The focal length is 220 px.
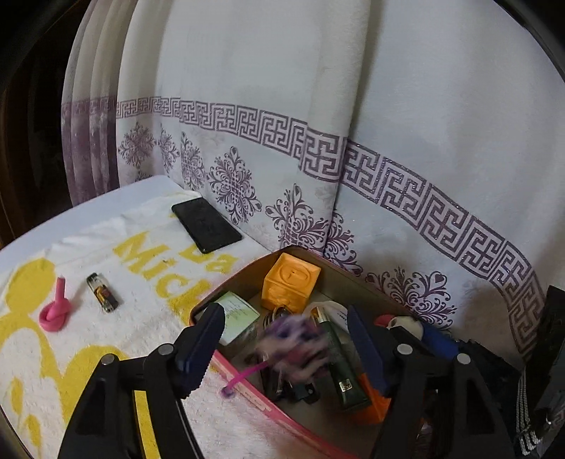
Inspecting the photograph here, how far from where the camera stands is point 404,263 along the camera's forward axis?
21.0 centimetres

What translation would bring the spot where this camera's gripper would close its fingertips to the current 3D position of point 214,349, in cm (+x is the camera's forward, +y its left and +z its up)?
(-3.5, 3.5, -1.5)

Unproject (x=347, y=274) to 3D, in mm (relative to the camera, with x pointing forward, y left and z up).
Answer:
(266, -78, -33)

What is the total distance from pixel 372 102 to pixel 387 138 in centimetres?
4.0

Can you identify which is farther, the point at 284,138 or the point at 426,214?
the point at 284,138

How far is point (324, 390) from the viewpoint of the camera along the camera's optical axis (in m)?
0.19

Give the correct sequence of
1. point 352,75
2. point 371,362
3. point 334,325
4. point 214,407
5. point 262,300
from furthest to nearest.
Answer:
point 262,300 > point 334,325 > point 214,407 > point 352,75 > point 371,362

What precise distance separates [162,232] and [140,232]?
0.05 metres

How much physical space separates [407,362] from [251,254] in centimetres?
29.7

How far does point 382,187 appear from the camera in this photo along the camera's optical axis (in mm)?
198

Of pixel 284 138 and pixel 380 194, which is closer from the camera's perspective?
pixel 380 194

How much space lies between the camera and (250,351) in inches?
8.32

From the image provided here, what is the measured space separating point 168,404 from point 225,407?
0.524ft

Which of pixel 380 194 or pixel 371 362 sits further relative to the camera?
pixel 380 194

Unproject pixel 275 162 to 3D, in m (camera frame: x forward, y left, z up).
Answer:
(0.274, 0.014, 0.114)

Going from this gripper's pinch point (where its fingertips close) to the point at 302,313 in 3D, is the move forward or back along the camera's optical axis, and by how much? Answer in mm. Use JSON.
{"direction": "forward", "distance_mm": 115}

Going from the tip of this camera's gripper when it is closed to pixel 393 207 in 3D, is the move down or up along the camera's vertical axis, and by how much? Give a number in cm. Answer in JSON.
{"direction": "up", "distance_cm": 7.7}

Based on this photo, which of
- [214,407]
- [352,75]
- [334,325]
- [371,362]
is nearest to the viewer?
[371,362]

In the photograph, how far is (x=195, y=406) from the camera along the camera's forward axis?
156mm

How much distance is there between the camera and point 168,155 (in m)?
0.46

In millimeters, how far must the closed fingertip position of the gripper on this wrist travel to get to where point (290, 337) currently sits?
49

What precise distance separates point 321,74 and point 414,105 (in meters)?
0.09

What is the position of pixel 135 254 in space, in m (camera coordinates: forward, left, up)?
(0.288, 0.241, -0.009)

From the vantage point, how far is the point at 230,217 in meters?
0.40

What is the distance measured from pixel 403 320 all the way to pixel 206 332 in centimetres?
16.4

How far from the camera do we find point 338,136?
0.17m

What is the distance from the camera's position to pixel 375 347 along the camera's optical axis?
76 mm
